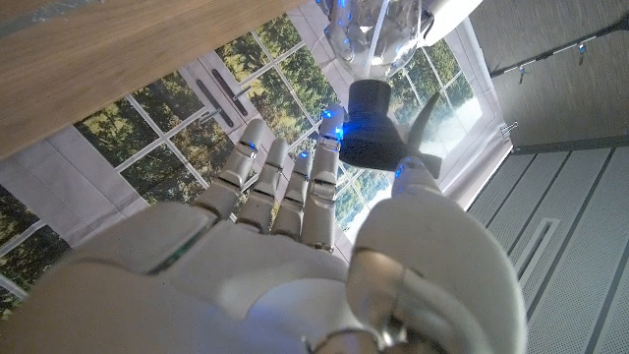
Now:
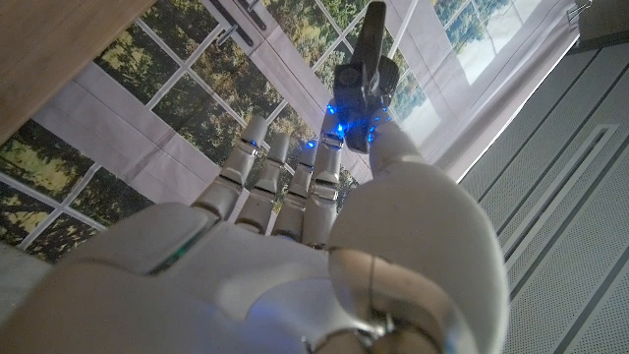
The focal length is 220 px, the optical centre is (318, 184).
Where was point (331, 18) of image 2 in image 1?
[307, 112]
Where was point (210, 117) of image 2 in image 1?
[179, 184]
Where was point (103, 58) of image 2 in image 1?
[84, 123]
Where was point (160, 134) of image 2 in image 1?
[123, 196]
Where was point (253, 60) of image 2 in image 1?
[231, 138]
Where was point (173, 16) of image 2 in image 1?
[163, 96]
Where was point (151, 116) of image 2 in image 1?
[118, 179]
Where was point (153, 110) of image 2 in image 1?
[122, 173]
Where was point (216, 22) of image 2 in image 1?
[202, 104]
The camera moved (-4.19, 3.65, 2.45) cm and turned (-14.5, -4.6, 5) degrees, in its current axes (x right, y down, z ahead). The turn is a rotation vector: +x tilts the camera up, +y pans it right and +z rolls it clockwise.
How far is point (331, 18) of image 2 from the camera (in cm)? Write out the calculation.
In image 1: (307, 112)
Lens distortion: small, but non-square pixels can throw off triangulation
Depth ≈ 55.0 cm
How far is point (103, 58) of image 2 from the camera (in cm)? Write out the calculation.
In image 1: (84, 123)
Lens distortion: small, but non-square pixels can throw off triangulation
Depth ≈ 43.1 cm
